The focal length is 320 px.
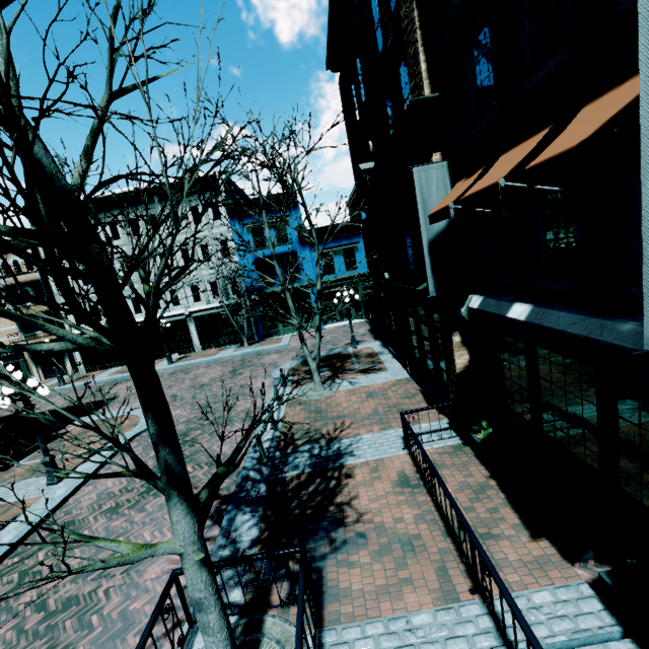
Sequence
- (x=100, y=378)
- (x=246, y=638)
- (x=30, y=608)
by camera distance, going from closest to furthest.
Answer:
(x=246, y=638)
(x=30, y=608)
(x=100, y=378)

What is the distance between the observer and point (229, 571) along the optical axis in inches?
232

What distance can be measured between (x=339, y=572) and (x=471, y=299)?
6003 mm

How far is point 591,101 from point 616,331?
2.57 meters

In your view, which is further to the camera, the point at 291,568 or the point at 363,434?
the point at 363,434

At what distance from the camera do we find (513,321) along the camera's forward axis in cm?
586

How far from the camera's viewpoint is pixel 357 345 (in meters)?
19.2

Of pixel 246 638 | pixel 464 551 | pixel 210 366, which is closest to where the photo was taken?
pixel 246 638

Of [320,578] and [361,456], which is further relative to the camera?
[361,456]

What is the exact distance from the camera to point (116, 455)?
1167 cm

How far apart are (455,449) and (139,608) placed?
7.20 meters

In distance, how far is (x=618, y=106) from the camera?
2896 mm

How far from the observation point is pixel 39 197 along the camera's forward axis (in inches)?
99.3

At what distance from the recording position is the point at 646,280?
2533mm

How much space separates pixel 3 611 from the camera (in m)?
6.16

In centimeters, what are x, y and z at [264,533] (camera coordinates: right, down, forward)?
(-123, 429, 664)

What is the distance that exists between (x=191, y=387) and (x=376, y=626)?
15849 mm

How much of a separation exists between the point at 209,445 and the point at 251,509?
433cm

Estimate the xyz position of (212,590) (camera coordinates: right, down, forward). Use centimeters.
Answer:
(-131, 311, 379)

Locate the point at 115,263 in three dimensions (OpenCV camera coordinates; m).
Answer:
(-16.91, -4.95, 26.20)

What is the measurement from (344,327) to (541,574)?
2212 cm

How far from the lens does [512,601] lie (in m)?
3.60

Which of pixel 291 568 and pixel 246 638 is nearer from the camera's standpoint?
pixel 246 638
